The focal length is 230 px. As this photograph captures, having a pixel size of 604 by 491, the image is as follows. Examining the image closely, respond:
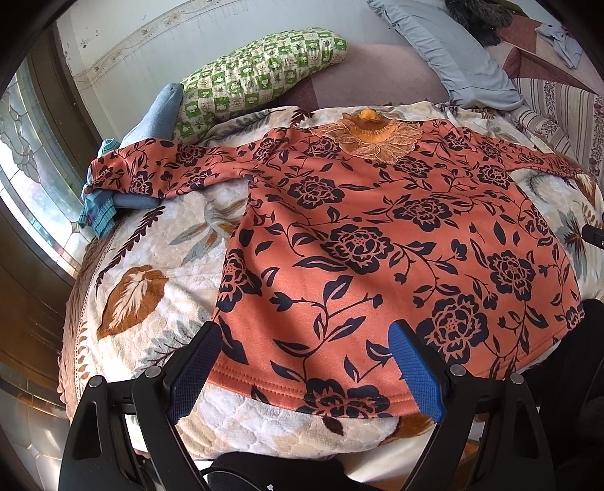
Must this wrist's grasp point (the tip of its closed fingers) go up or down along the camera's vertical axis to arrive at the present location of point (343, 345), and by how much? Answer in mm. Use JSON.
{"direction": "down", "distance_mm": 47}

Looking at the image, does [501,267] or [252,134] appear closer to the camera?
[501,267]

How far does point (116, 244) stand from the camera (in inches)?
14.78

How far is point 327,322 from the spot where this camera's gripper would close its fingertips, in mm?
93

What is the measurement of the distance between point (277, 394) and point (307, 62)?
0.69 metres

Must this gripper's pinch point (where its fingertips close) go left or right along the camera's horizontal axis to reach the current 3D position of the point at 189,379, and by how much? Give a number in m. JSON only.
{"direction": "left", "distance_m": 0.044}

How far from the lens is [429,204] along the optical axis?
0.27 metres

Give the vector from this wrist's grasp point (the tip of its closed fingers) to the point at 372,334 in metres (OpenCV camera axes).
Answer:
(0.064, 0.038, 0.072)

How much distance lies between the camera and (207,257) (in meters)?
0.31

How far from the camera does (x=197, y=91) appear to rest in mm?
448

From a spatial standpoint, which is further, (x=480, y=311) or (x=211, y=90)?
(x=211, y=90)

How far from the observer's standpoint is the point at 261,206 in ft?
1.03

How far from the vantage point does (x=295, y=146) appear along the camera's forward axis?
1.341ft

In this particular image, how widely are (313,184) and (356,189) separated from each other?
0.218 feet

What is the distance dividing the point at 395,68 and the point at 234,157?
585mm

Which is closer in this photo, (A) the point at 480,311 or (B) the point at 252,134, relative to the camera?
(A) the point at 480,311

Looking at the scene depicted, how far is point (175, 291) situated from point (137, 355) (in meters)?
0.11

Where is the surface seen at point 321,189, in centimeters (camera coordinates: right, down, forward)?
(2.6, -9.7, 33.3)

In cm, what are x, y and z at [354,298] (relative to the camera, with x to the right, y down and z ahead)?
(4.8, 4.0, 21.7)

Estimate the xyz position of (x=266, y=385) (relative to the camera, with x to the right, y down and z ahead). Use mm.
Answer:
(-32, 110, 178)

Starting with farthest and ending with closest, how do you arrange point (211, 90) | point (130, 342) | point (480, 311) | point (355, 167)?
point (211, 90) > point (355, 167) > point (130, 342) > point (480, 311)

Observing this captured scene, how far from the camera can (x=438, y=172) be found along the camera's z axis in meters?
0.32

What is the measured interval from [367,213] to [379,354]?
175 mm

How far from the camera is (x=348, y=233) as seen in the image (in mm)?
272

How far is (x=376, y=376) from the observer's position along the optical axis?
0.601 feet

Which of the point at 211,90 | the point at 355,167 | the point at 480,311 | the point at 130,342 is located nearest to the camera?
the point at 480,311

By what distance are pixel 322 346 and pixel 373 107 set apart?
633 millimetres
